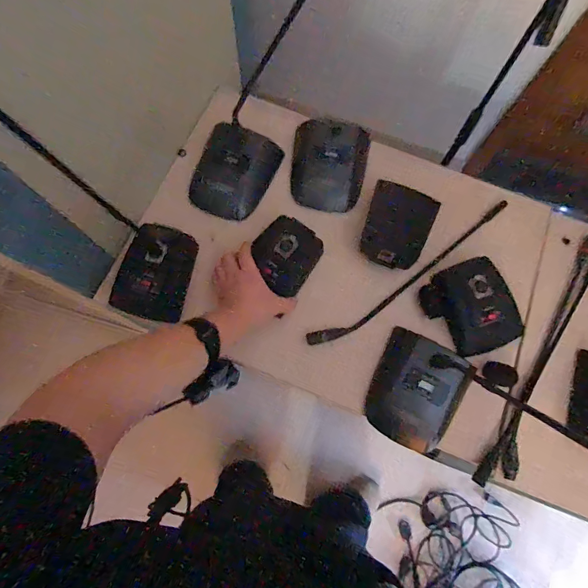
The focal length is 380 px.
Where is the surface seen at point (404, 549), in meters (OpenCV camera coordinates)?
(0.325, 0.754, 1.112)

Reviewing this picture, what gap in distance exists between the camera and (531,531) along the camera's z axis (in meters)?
1.337

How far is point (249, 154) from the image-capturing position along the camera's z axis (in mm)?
586

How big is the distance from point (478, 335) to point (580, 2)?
844 mm

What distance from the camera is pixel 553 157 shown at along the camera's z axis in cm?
84.2

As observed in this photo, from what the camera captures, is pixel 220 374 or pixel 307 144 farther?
pixel 307 144

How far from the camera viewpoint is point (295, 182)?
61.6 centimetres

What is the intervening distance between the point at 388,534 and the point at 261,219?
1.037 metres

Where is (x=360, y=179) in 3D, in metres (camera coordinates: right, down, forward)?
(0.112, -0.191, 0.629)

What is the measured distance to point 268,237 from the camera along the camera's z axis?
0.550m

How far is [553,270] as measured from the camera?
1.972ft

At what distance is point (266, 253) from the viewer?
55.2cm

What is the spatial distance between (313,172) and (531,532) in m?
1.503

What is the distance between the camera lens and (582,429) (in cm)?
52.1

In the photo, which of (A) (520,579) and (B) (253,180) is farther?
(A) (520,579)

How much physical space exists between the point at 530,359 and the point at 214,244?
518 mm

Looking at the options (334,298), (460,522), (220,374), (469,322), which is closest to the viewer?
(220,374)

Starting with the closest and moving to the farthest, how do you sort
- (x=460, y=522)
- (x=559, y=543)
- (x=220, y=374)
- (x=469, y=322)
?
(x=220, y=374)
(x=469, y=322)
(x=460, y=522)
(x=559, y=543)

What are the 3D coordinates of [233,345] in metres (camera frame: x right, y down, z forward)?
(-0.087, 0.074, 0.543)

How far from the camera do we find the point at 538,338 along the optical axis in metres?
0.574

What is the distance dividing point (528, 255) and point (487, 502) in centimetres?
87.7

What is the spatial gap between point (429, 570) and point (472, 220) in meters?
1.029

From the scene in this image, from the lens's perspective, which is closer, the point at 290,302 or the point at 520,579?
the point at 290,302
